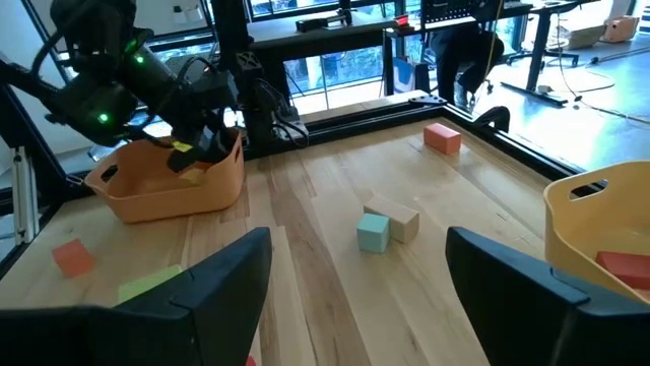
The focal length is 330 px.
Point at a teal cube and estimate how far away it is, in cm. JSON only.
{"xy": [373, 234], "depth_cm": 36.0}
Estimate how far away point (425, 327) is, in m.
0.287
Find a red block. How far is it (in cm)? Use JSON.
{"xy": [441, 136], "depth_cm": 53.8}
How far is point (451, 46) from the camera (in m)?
2.619
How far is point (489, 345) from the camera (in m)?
0.083
